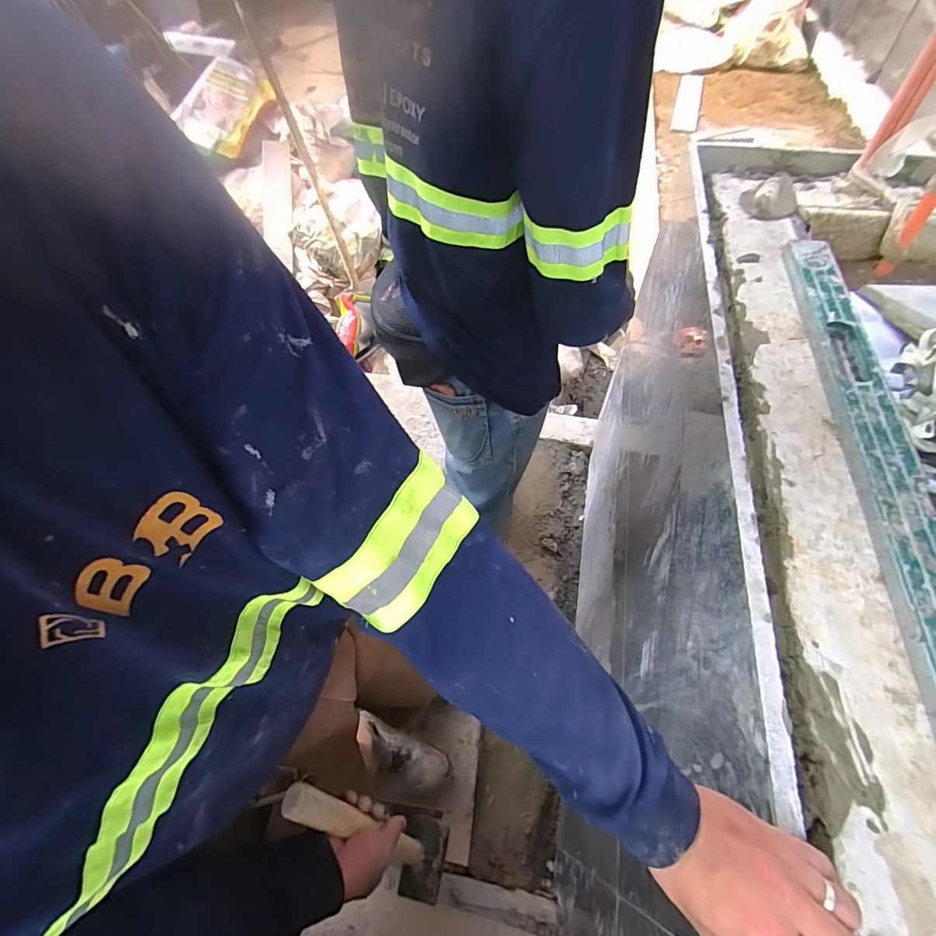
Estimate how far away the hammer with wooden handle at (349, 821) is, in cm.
49.0
